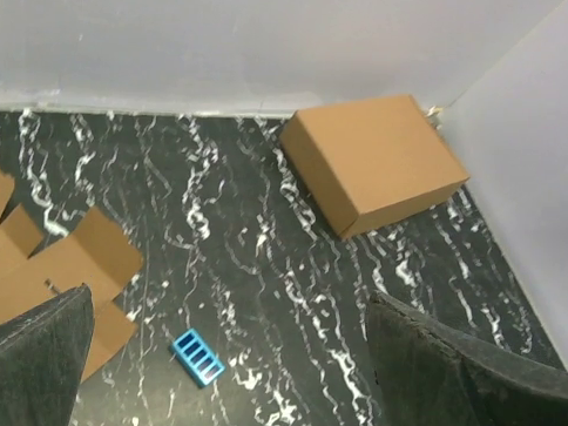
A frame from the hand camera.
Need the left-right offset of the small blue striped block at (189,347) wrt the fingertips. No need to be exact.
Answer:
Left: 5cm
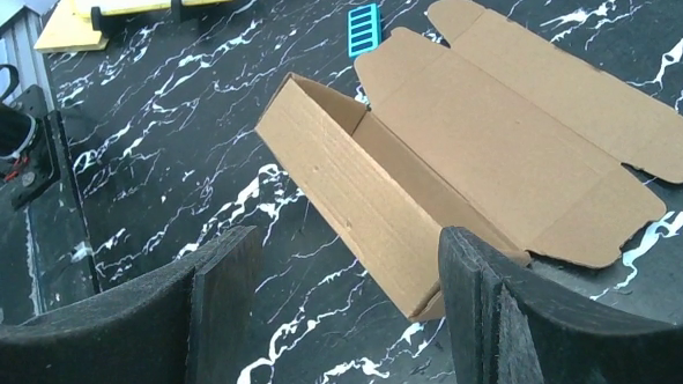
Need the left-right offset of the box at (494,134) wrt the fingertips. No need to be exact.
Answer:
Right: 11cm
